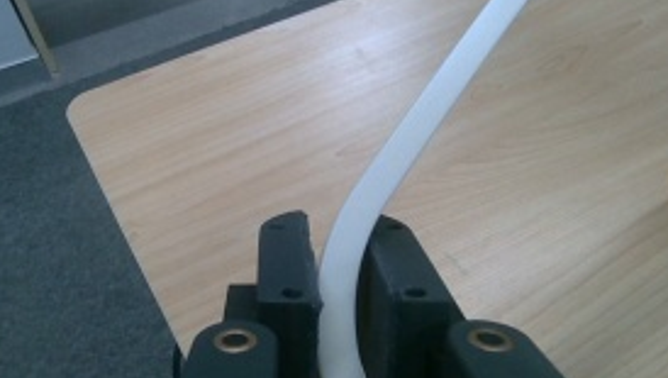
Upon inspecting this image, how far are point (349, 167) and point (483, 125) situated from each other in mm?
112

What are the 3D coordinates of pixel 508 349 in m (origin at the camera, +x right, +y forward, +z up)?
(0.023, 0.071, -0.021)

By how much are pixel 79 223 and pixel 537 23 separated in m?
0.946

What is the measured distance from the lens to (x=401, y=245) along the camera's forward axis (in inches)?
3.76

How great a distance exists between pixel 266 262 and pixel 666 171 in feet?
1.271

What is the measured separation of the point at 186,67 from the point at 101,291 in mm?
675

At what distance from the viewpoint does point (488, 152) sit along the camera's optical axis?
40.1 centimetres

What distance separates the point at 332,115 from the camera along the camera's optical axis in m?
0.424

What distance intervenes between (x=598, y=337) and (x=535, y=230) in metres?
0.077

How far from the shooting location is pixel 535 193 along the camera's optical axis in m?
0.375

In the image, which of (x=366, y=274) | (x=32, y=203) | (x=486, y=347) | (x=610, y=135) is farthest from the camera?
(x=32, y=203)

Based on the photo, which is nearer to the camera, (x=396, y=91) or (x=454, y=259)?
(x=454, y=259)

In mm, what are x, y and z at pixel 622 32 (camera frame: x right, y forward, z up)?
(254, 508, 137)

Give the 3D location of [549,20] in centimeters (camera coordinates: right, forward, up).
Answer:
(19.6, 52.0, 15.3)

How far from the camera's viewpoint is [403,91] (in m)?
0.446

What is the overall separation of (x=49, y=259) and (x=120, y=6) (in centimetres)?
96.6

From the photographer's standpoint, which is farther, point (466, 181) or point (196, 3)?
point (196, 3)

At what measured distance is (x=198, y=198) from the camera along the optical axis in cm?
36.2

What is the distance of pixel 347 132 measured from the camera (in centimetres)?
41.2

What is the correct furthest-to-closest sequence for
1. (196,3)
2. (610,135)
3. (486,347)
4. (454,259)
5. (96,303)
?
(196,3) > (96,303) > (610,135) > (454,259) > (486,347)

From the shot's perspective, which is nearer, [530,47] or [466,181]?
[466,181]

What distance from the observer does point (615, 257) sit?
341mm

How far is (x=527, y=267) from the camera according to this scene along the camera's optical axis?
0.334 m
